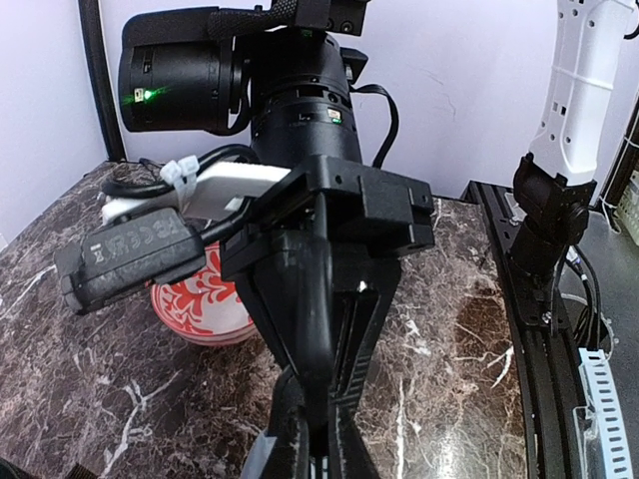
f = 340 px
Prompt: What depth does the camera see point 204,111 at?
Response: 6.3 inches

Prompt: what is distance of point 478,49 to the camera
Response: 16.3 inches

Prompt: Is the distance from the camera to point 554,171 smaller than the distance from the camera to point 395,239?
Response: no

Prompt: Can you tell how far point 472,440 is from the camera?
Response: 8.9 inches

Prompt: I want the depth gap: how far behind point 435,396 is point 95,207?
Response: 8.3 inches

